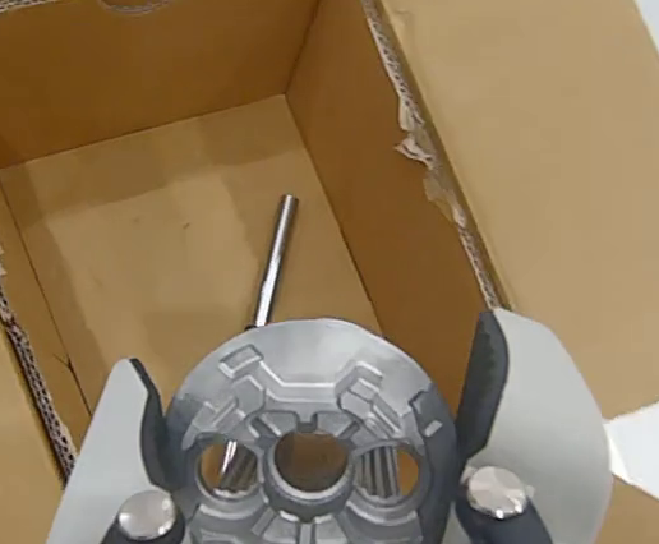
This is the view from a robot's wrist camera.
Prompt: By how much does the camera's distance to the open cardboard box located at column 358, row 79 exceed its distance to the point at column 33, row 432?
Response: Around 0.129 m deeper.

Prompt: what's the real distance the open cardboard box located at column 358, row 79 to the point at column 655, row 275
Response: I'd say 0.203 m.

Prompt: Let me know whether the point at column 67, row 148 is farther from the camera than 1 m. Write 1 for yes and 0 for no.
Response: 0

